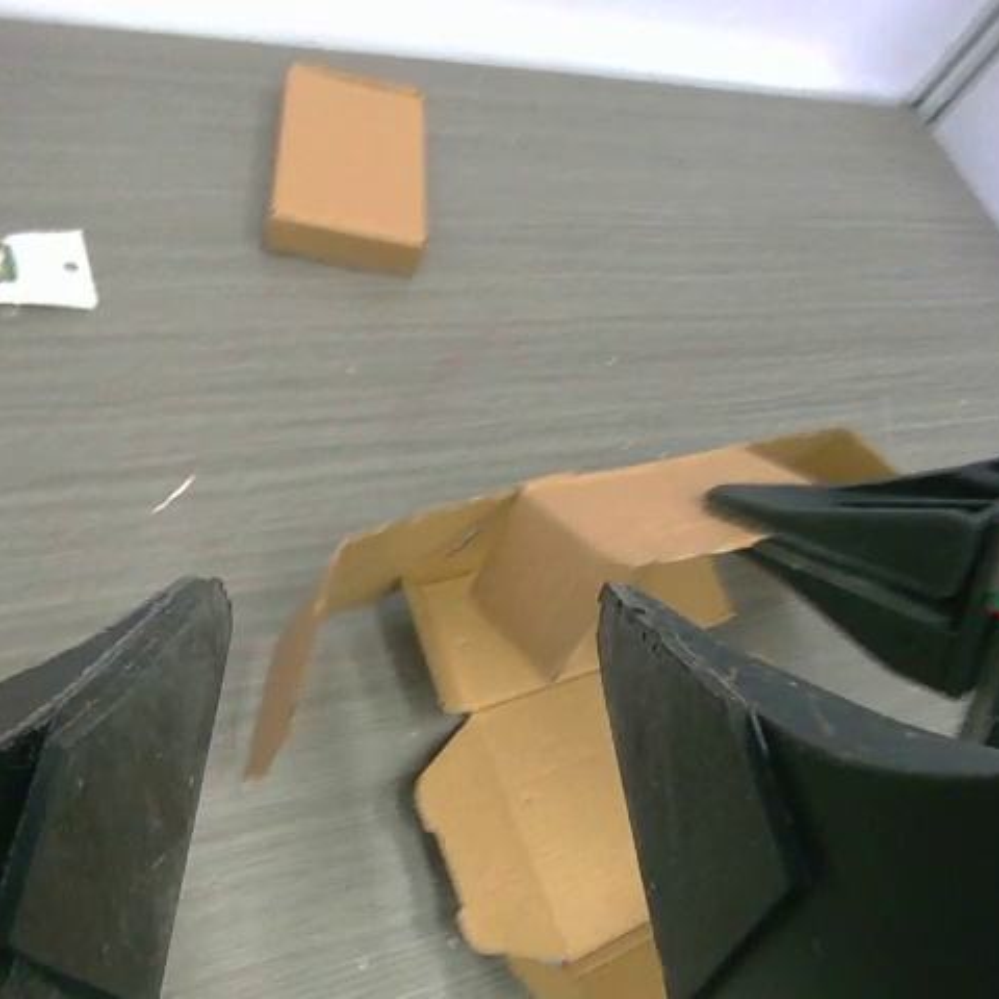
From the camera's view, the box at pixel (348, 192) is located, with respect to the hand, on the left.
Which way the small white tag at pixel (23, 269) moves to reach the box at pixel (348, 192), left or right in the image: right.
